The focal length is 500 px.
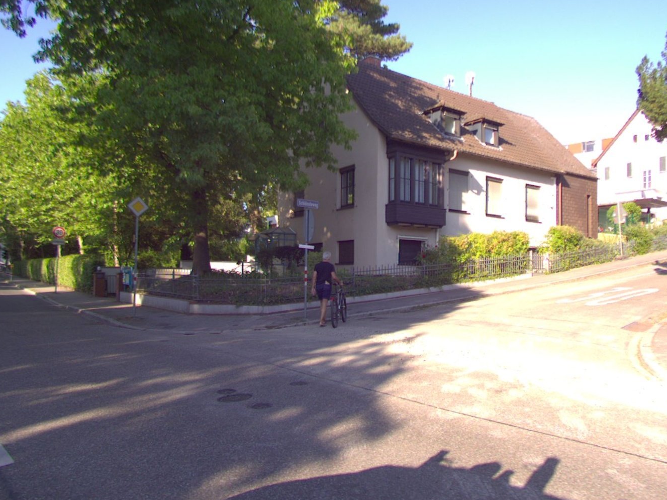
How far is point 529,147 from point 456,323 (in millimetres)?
19799

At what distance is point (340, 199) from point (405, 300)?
26.1 ft

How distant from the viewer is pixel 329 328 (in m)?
11.5

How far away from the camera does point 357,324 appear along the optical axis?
38.6 ft

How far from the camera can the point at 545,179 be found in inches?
1047

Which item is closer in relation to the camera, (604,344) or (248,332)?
(604,344)

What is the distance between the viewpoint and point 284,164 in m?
16.6

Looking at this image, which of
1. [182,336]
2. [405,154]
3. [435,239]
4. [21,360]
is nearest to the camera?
[21,360]

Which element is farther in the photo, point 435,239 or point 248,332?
point 435,239

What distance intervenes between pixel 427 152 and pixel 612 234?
16420 mm

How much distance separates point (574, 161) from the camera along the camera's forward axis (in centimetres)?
2981

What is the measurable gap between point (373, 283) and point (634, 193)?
33.7 meters

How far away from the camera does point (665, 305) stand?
1169cm

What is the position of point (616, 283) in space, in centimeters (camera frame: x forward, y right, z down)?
(1663, 974, 112)

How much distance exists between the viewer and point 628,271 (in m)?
20.5

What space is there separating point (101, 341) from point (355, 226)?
12.8m

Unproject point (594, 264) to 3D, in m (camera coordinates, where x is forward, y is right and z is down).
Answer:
(23.84, 12.84, 0.70)

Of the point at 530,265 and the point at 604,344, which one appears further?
the point at 530,265

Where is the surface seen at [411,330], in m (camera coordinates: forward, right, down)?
(10.15, 1.61, 1.61)

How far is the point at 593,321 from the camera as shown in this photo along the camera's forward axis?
10183 mm

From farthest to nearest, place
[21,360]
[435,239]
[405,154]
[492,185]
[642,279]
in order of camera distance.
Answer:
1. [492,185]
2. [435,239]
3. [405,154]
4. [642,279]
5. [21,360]

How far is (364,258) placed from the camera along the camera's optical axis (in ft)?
68.6

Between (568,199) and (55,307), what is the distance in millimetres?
25760
